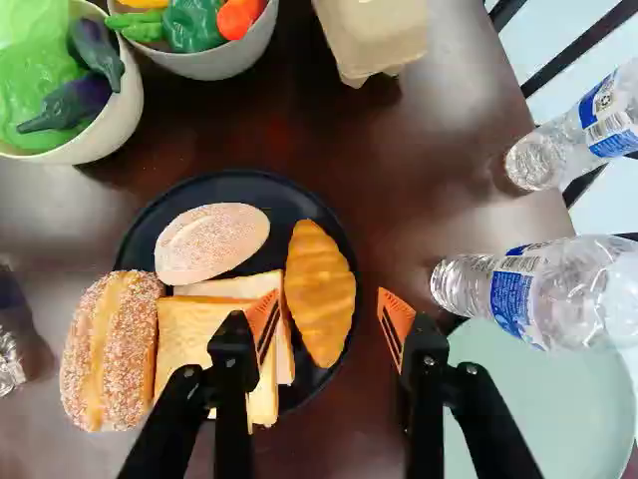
Query: Before the grasp: does the seeded roll fit within a 90 mm grip aperture? Reply YES or NO.
Result: YES
Query: How big is the seeded roll along its longest side? Reply in plain English.
Result: 105 mm or so.
Query: If you stretched a string from the black plate straight to the croissant, how long would it be? Reply in plain English.
Result: ~134 mm
Query: Where along the depth axis is the black plate, counting from the camera? Reply in plain English.
Result: Roughly 253 mm.
Query: What distance is the seeded roll from the camera at? Reply in plain English.
Result: Maybe 205 mm.
